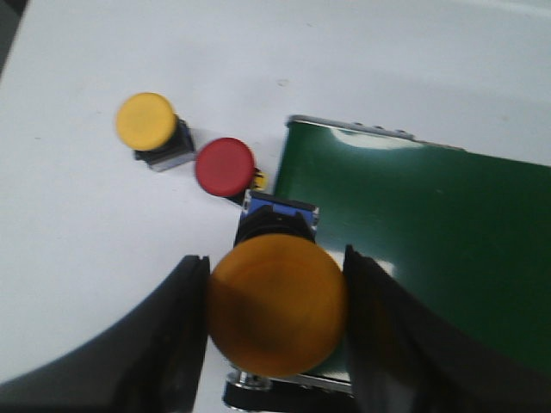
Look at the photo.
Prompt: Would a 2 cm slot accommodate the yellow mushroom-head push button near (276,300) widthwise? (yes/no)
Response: No

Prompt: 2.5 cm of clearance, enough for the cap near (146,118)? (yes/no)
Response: No

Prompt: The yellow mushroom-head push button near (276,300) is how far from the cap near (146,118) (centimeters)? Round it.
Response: 19 cm

